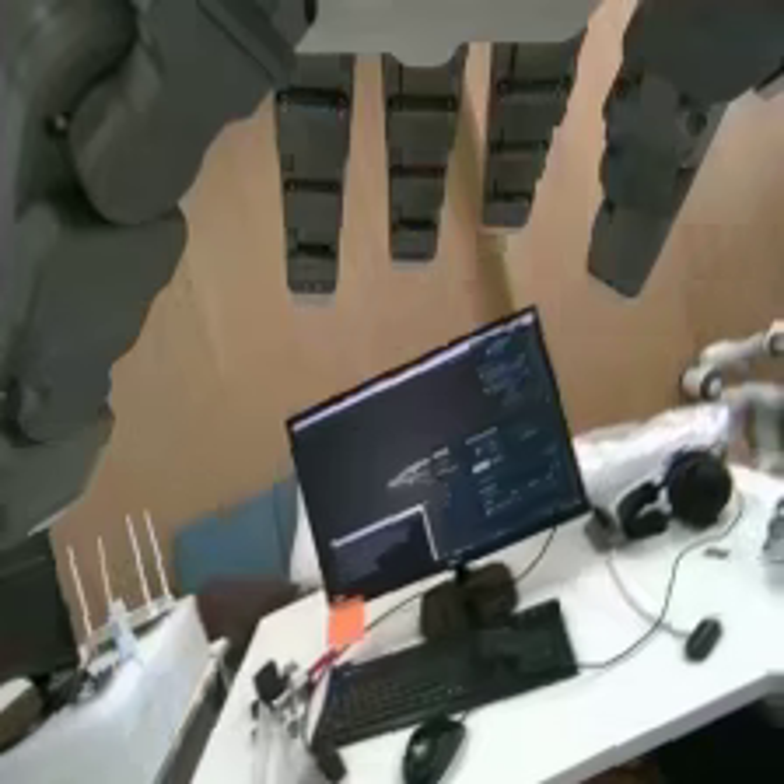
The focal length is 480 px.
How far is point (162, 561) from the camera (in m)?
2.70
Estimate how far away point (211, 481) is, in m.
2.70
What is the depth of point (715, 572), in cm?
78.6
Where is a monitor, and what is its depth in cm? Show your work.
Position in the image: (456, 456)
Opposite edges: (308, 519), (561, 408)
Apparent size = √((561 − 308)² + (519 − 408)²) = 276 px
Real size ≈ 54.0 cm
Depth = focal length × real size / apparent size = 480 × 54.0 / 276 = 93.9 cm
